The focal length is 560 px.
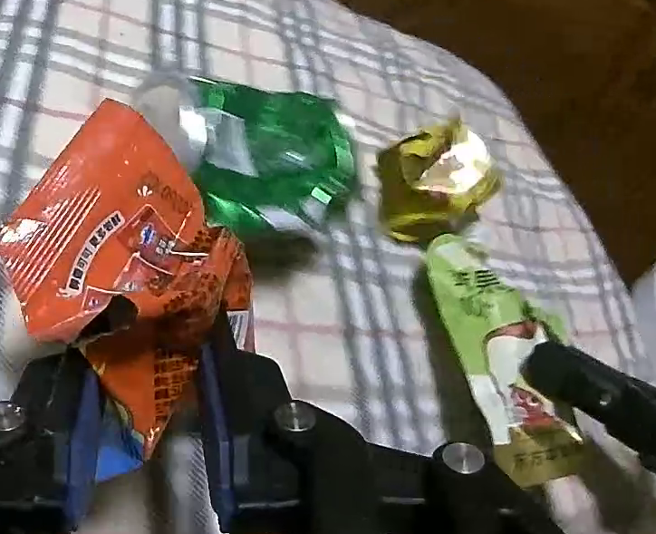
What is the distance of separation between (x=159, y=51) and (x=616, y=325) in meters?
0.337

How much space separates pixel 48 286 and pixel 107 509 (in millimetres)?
72

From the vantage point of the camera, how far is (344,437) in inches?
3.31

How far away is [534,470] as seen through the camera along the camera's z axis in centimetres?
19.3

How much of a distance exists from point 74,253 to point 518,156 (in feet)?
1.173

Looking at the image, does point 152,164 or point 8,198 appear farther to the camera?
point 8,198

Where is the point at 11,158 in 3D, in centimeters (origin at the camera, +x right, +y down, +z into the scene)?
(-10.7, -3.6, 16.6)

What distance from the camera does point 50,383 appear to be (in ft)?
0.283

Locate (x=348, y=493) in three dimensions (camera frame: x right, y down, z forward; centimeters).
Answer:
(0.5, 3.1, 7.3)

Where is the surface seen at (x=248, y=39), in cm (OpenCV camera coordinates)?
(-3.9, -12.2, 28.3)

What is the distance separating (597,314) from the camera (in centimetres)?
35.1

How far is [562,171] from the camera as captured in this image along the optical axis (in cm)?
80.1

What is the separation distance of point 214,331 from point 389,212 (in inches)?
6.72

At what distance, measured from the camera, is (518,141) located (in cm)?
40.8

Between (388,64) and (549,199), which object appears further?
(549,199)

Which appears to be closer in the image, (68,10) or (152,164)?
(152,164)

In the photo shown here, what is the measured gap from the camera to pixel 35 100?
0.184 metres

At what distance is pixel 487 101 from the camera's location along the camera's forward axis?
0.419 m

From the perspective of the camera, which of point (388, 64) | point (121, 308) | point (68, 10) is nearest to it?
point (121, 308)

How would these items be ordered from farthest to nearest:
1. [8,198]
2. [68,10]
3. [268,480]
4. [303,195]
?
[68,10] → [303,195] → [8,198] → [268,480]

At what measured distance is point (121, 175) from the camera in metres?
0.118

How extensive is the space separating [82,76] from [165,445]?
0.150 m

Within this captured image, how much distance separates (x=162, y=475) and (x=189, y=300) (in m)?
0.070
